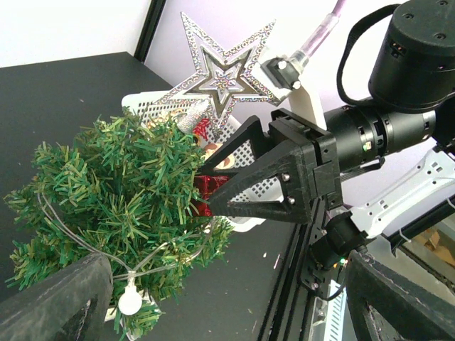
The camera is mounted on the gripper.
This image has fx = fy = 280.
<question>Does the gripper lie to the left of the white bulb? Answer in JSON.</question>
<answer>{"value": false}</answer>
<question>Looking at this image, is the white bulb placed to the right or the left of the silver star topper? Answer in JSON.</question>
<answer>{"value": "left"}</answer>
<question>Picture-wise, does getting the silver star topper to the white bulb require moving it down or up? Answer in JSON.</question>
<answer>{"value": "down"}</answer>
